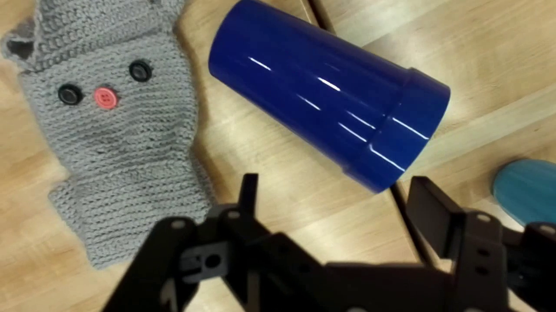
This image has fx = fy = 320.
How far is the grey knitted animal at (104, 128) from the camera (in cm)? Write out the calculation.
Real span: about 13.5 cm
Edge pixels: (46, 137), (197, 115)
Span in pixels = sqrt((197 - 46)^2 + (137 - 115)^2) = 153 px
Depth = focal length * real span / span in pixels = 320 * 13.5 / 153 = 28.2 cm
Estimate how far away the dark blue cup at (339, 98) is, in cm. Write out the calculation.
Real span: about 14.6 cm
Edge pixels: (219, 28), (424, 147)
Span in pixels = sqrt((424 - 219)^2 + (147 - 28)^2) = 237 px
Depth = focal length * real span / span in pixels = 320 * 14.6 / 237 = 19.7 cm
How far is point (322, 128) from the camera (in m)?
0.199
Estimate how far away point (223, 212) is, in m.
0.117
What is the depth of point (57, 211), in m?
0.307
